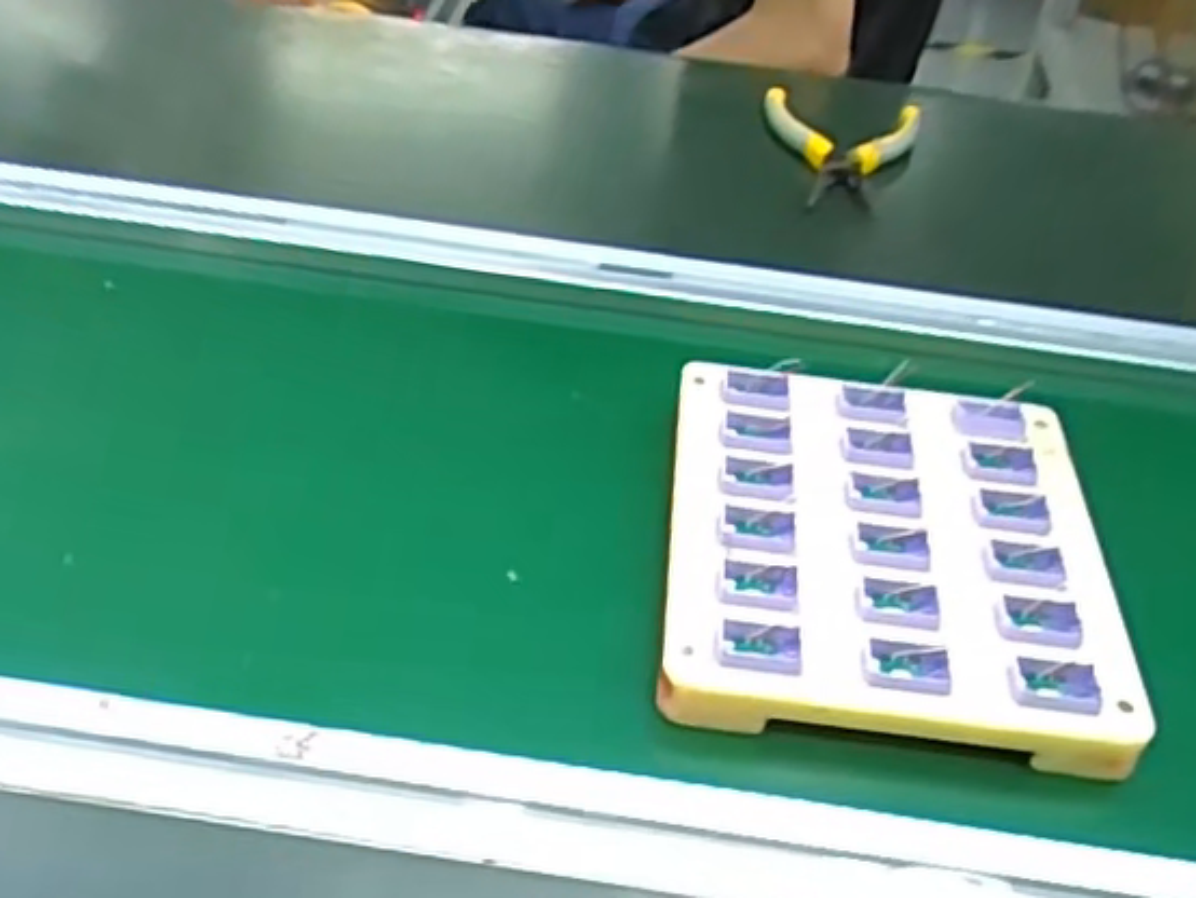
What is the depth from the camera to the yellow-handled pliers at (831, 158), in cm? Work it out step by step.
Opposite edges: (762, 113), (922, 113)
Real size parallel to the image plane ≈ 10.2 cm
Size in pixels = 922 − 762 = 160 px
Focal length ≈ 1240 px
Distance = focal length × real size ÷ size in pixels = 1240 × 10.2 ÷ 160 = 79.0 cm
